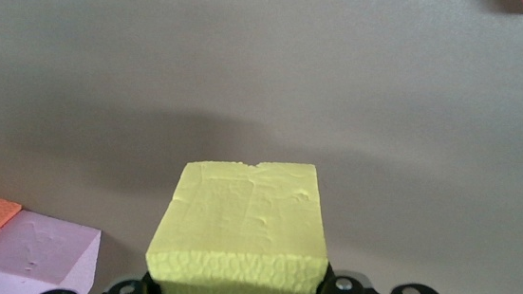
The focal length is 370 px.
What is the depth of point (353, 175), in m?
0.268
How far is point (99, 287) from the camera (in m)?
0.305
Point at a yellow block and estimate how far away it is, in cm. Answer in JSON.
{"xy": [236, 255], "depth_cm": 11.0}
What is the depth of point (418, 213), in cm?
27.7
